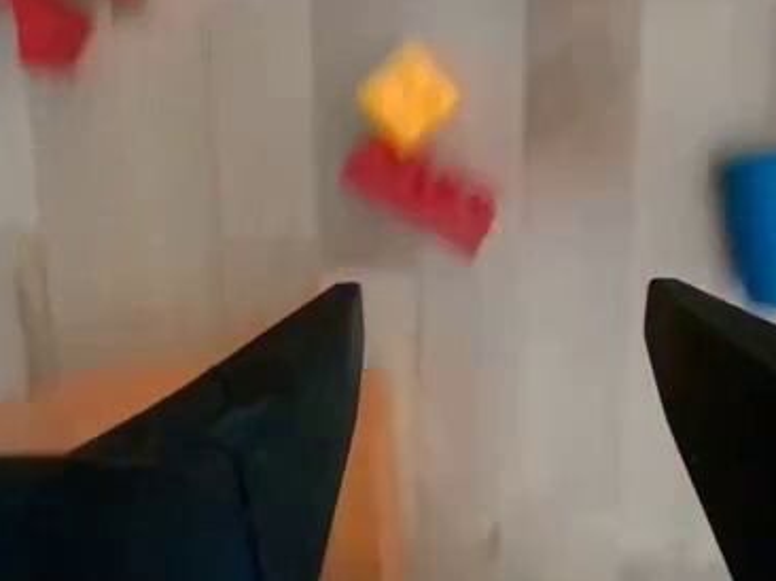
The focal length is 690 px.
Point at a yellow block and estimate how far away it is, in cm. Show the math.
Position in the image: (410, 94)
Edges: (375, 129), (440, 68)
Size in the image = sqrt((440 - 375)**2 + (129 - 68)**2) = 89 px
Actual size ~ 3.7 cm
Distance = focal length * actual size / size in the image = 690 * 3.7 / 89 = 28.7 cm
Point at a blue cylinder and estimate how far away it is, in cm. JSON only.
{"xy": [768, 230], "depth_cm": 26.7}
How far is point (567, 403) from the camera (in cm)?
31.6
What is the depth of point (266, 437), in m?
0.062
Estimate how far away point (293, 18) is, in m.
0.303
